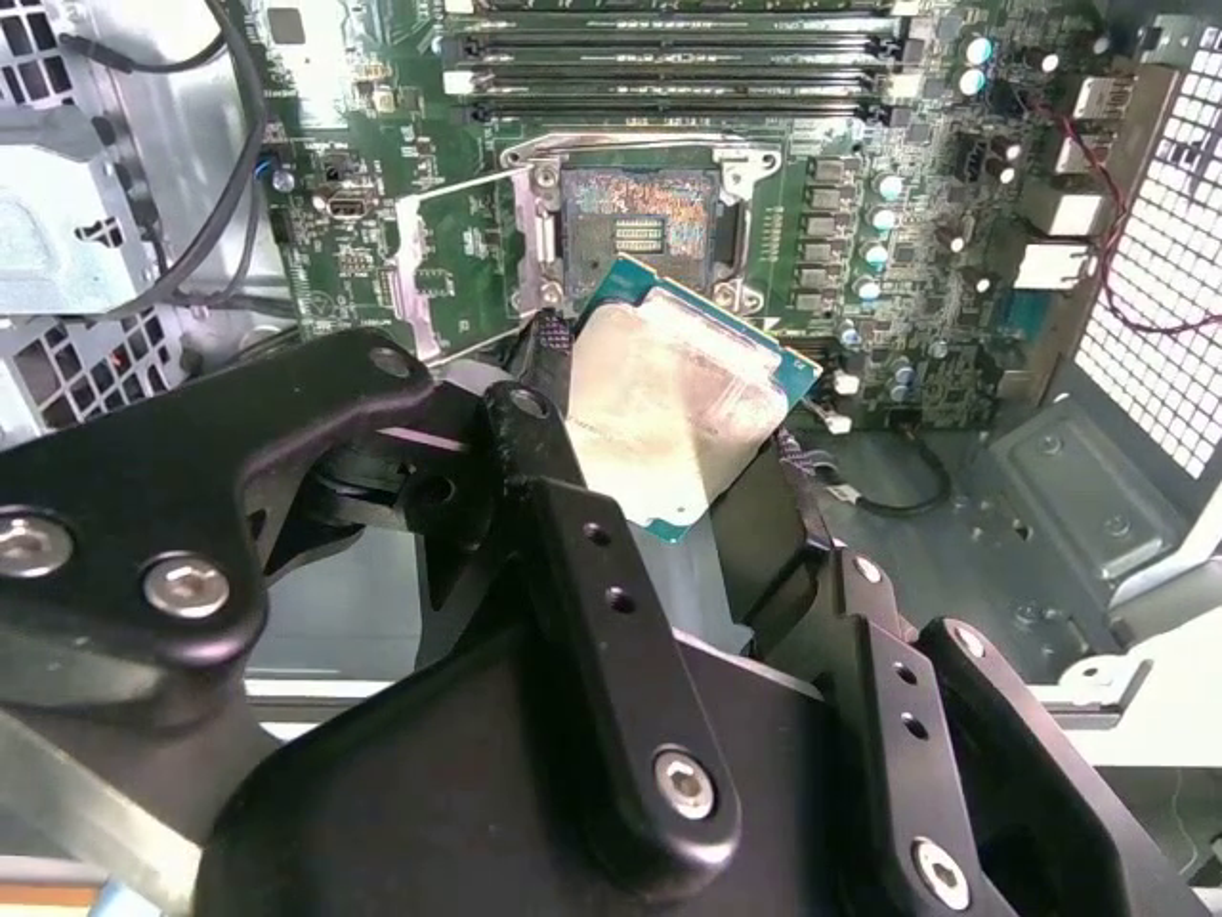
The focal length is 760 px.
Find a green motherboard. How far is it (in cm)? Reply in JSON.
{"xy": [854, 172], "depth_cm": 27.9}
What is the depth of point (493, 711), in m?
0.07
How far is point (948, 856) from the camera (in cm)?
6.8
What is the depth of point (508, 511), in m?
0.10
